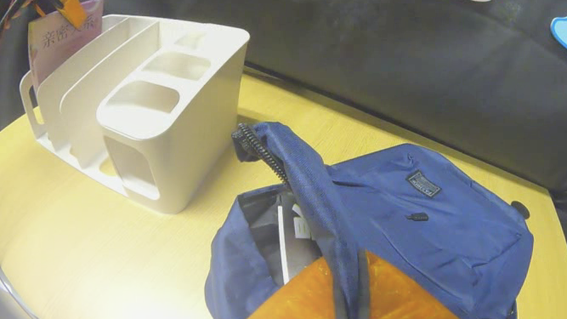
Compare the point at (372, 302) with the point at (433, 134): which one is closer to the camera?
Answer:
point at (372, 302)
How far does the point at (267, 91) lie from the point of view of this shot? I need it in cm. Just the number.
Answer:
57.0
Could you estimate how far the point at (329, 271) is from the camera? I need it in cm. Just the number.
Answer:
12.0
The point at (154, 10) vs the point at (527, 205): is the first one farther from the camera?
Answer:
Yes.
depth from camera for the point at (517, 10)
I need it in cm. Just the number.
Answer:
24.2
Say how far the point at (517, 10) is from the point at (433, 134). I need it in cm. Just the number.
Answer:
33.8
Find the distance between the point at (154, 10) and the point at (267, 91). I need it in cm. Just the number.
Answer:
41.2
